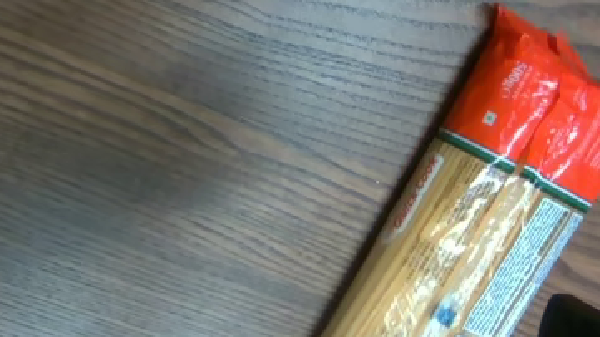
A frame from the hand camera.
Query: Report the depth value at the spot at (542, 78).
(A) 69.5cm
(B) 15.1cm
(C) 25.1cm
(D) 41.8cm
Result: (C)
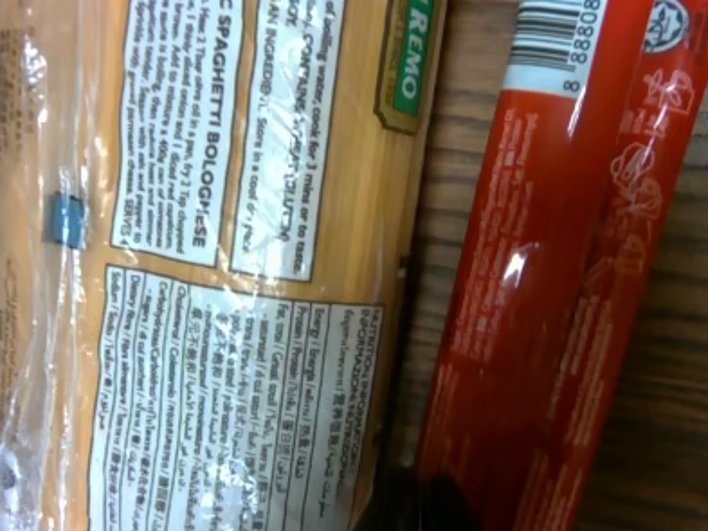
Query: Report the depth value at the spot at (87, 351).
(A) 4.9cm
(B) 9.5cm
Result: (B)
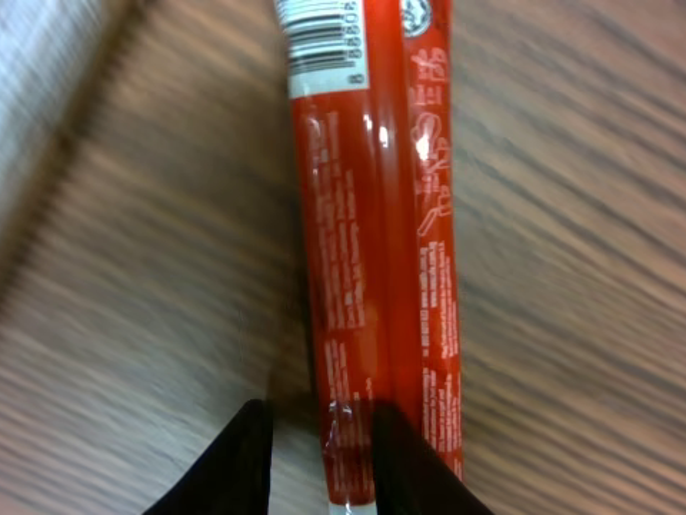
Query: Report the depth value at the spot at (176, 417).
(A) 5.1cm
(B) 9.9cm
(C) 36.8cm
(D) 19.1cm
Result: (B)
